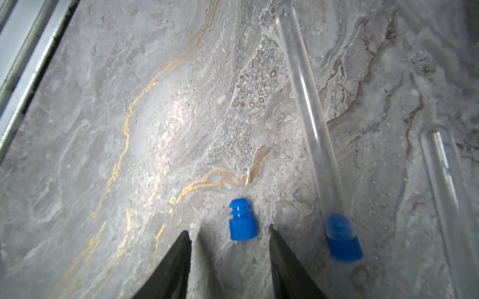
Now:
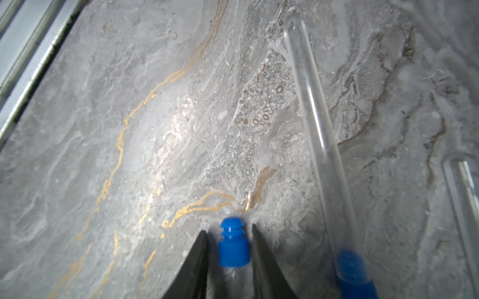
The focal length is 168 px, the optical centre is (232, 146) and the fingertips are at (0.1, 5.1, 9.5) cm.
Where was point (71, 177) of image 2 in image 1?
[82, 162]
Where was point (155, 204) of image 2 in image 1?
[162, 183]
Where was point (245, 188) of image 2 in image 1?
[244, 165]
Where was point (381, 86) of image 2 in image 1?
[366, 68]
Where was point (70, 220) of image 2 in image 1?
[84, 201]
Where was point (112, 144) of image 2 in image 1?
[118, 130]
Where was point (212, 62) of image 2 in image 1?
[209, 49]
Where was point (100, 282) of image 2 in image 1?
[116, 254]
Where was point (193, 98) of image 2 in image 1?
[193, 84]
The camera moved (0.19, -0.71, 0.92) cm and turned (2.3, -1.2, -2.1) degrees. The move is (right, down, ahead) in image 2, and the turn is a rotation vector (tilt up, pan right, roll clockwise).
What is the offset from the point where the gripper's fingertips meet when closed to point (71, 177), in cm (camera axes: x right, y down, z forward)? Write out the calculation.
In image 1: (82, 162)
Lens distortion: small
Without the rotation = (82, 162) rotated by (-2.3, 1.2, 2.1) degrees = (87, 163)
Parallax in x = 87 − 71 = 16 px
Pixels from centre = 87 − 232 = -145 px
Depth = (focal length × move right − pixels from centre × move ahead) / parallax = (168 × 0.19 − (-145) × 0.92) / 16 = (31.92 − (-133.4)) / 16 = 165.32 / 16 = 10.3 cm
Right of the camera = (x − centre x) × depth / focal length = (71 − 232) × 10.3 / 168 = -9.9 cm
Down from the camera = (y − centre y) × depth / focal length = (177 − 146) × 10.3 / 168 = 1.9 cm
Offset = (right, down, depth) − fingertips = (-9.9, 1.9, 10.3) − (0.1, 5.1, 9.5) = (-10.0, -3.2, 0.8) cm
Is that point where the fingertips would close? no
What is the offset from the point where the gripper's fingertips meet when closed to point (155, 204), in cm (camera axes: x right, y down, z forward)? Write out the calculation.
In image 1: (162, 183)
Lens distortion: small
Without the rotation = (162, 183) rotated by (-2.3, 1.2, 2.1) degrees = (164, 187)
Parallax in y = 187 − 204 = -17 px
Pixels from centre = 187 − 146 = 41 px
Depth = (focal length × move down − pixels from centre × move ahead) / parallax = (168 × (-0.71) − 41 × 0.92) / (-17) = (-119.28 − 37.72) / (-17) = -157 / (-17) = 9.2 cm
Right of the camera ≈ -4.2 cm
Down from the camera ≈ 3.0 cm
Offset = (right, down, depth) − fingertips = (-4.2, 3.0, 9.2) − (0.1, 5.1, 9.5) = (-4.3, -2.1, -0.3) cm
Is that point where the fingertips would close? no
